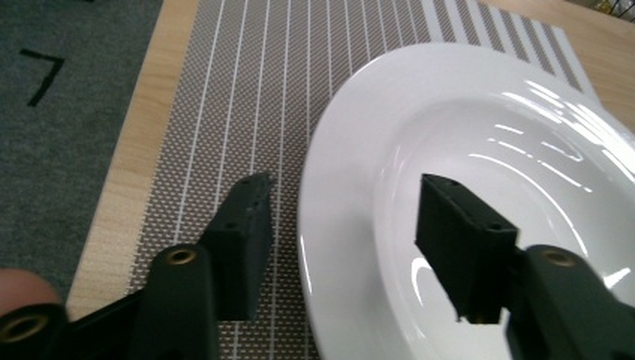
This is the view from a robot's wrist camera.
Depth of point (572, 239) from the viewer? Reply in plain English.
Seen from the camera, point (572, 239) lies at a depth of 17.1 cm.

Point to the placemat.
(247, 90)

